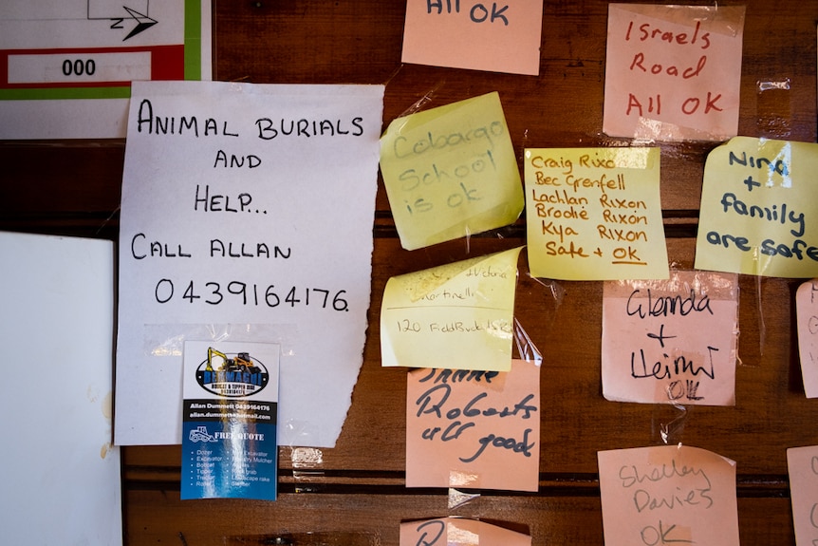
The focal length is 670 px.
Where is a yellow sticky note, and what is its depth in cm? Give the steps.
Pixel: (451, 172)
Opposite edges: (403, 246), (498, 96)
Apparent size = sqrt((498 - 403)^2 + (246 - 96)^2) = 178 px
True size: about 10.0 cm
Depth = focal length * true size / apparent size = 670 * 10.0 / 178 = 37.6 cm
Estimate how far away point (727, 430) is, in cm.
38.2
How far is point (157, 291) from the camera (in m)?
0.39
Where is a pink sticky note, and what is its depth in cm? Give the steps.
Pixel: (671, 339)
Opposite edges: (602, 367), (737, 313)
Apparent size = sqrt((737 - 602)^2 + (367 - 313)^2) = 145 px
True size: about 8.3 cm
Depth = focal length * true size / apparent size = 670 * 8.3 / 145 = 38.4 cm
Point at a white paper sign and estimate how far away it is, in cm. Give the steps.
Pixel: (246, 244)
Opposite edges: (177, 441), (269, 87)
Apparent size = sqrt((269 - 177)^2 + (441 - 87)^2) = 366 px
True size: about 20.9 cm
Depth = focal length * true size / apparent size = 670 * 20.9 / 366 = 38.3 cm
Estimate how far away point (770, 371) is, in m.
0.38
